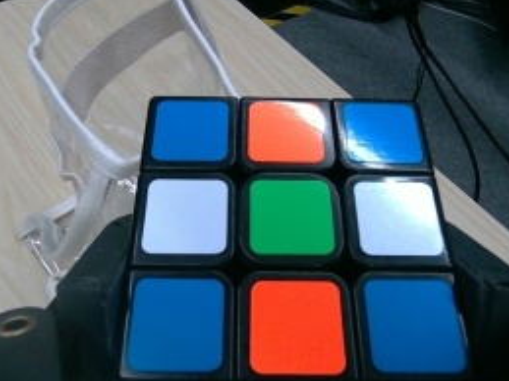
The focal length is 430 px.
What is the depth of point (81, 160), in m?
0.202
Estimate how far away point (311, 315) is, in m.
0.070
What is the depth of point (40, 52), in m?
0.211
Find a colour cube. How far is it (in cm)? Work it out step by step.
Position in the image: (289, 277)
Endpoints: (132, 246), (446, 250)
Apparent size = √((446 − 132)² + (250 − 246)²) = 314 px
Physical size ≈ 5.7 cm
Depth = focal length × physical size ÷ apparent size = 430 × 5.7 ÷ 314 = 7.8 cm
